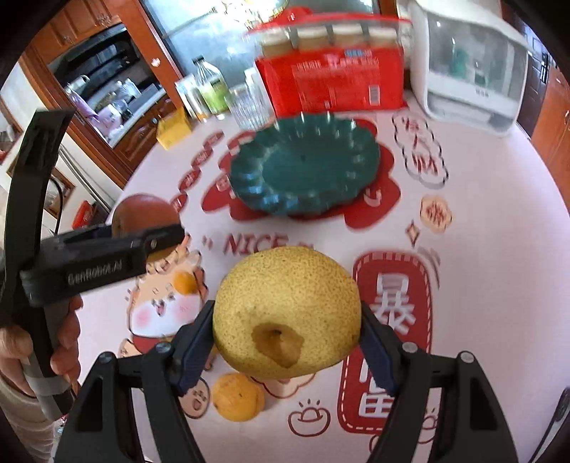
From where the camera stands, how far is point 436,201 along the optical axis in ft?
0.81

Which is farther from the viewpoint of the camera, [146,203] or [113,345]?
[113,345]

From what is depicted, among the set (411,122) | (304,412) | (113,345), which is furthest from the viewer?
(411,122)

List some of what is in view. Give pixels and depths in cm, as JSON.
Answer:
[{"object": "yellow pear", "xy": [287, 310], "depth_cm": 7.5}]

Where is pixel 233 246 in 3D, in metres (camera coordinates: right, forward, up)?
(-0.072, 0.296, -0.002)

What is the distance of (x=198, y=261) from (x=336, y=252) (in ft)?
0.64

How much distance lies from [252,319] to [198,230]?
28.6cm

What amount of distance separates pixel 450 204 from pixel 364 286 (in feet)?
0.58

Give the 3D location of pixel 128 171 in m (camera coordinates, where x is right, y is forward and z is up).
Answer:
(-0.977, 1.032, 0.456)

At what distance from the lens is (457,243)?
0.21 m

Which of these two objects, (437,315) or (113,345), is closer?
(437,315)

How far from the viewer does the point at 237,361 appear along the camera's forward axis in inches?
3.29

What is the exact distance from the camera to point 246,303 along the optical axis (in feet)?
0.26

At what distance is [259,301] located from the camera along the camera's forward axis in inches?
3.05

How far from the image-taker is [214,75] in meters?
0.42

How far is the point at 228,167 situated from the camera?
38.6 centimetres

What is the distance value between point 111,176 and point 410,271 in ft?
4.86

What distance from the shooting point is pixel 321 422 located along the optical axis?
0.552 ft
